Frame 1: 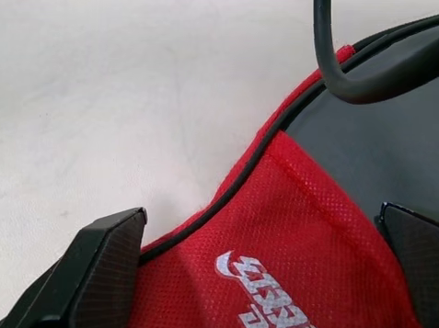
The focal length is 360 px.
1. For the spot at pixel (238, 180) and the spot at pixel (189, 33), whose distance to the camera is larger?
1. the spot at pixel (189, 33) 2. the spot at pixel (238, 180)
1. the spot at pixel (189, 33)
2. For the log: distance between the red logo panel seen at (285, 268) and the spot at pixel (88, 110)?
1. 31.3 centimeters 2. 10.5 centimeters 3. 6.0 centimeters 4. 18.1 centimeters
2. 10.5 centimeters
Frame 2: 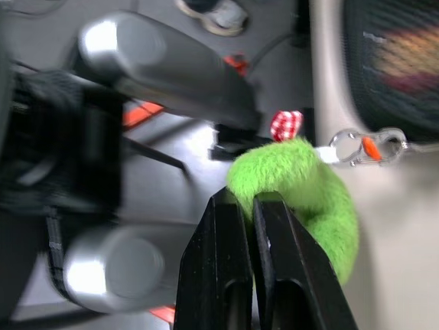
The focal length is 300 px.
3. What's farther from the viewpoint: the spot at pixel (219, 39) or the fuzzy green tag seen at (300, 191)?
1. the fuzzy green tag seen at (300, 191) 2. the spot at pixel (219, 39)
2. the spot at pixel (219, 39)
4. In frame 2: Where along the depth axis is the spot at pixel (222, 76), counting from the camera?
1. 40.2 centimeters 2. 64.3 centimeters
1. 40.2 centimeters
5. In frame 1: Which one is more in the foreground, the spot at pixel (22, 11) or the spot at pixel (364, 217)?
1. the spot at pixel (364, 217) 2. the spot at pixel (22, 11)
1. the spot at pixel (364, 217)
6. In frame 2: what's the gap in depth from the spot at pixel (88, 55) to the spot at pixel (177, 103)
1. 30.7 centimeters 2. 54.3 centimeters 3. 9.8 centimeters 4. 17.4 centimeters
3. 9.8 centimeters
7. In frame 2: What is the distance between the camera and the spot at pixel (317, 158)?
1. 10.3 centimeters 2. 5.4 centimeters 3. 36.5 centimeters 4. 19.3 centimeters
1. 10.3 centimeters
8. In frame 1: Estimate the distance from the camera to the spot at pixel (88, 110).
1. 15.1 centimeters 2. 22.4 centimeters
1. 15.1 centimeters
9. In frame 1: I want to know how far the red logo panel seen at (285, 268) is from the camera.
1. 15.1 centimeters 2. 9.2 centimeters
2. 9.2 centimeters
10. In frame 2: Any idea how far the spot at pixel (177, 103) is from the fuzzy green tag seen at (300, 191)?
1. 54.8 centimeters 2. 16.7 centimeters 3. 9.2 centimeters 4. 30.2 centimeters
4. 30.2 centimeters
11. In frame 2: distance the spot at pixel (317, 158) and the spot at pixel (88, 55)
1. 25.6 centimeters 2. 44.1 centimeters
1. 25.6 centimeters
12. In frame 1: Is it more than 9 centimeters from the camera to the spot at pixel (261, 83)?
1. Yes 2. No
1. Yes
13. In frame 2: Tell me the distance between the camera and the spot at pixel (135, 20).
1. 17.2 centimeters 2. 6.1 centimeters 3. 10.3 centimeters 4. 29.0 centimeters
4. 29.0 centimeters
